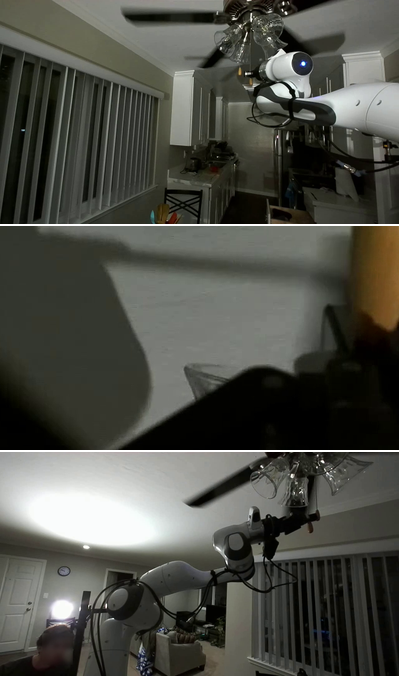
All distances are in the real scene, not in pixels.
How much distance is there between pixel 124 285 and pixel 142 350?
212 millimetres

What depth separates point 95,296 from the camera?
1.165m

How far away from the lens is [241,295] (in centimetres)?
121.5

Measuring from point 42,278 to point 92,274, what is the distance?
0.334 feet

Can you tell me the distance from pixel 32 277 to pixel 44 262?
63 millimetres

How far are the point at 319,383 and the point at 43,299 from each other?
1072 mm

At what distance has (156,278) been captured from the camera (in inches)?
48.57

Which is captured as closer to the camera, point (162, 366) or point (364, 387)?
point (364, 387)

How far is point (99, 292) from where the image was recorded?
1.176 meters

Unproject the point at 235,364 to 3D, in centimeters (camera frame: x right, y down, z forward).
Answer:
(6.7, 4.8, 104.9)

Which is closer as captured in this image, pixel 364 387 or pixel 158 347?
pixel 364 387

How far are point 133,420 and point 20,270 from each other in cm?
47.4

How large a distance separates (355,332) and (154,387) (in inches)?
33.67

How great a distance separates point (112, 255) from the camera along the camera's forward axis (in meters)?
1.286

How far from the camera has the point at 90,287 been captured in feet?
3.892

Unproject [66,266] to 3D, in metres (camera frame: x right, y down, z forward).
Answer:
(-0.280, -0.154, 1.237)

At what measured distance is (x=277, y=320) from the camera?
1164 millimetres

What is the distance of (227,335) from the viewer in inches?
43.68

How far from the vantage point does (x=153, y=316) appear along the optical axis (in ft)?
3.722

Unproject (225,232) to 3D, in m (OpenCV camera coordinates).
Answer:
(0.066, -0.268, 1.422)
